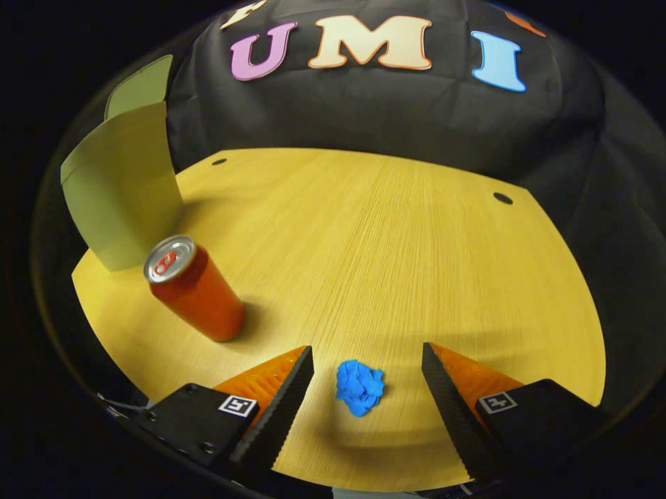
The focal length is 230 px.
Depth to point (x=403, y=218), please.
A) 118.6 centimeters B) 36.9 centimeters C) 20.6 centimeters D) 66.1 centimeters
B
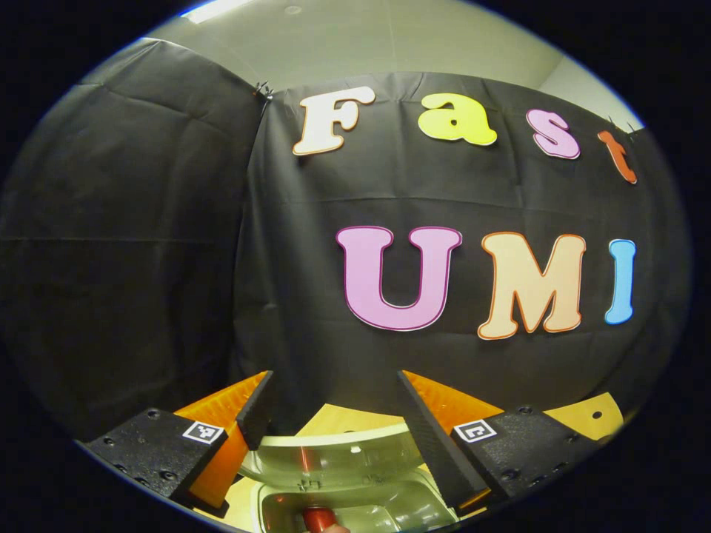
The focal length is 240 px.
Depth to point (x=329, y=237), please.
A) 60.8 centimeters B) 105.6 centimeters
A
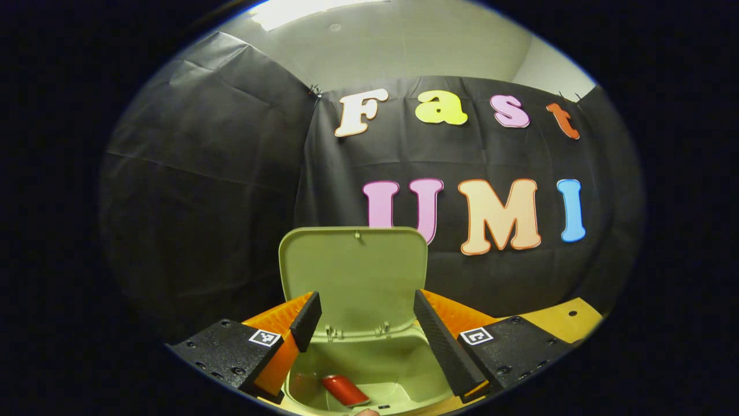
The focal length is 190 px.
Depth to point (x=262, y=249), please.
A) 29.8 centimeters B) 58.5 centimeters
B
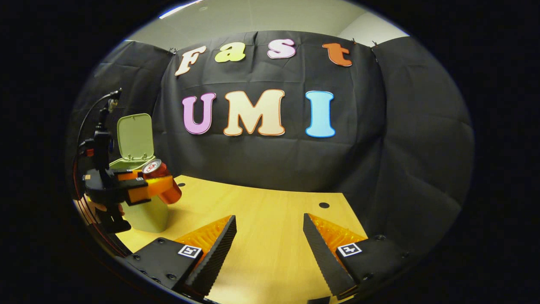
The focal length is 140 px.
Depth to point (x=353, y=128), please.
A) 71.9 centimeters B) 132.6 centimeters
A
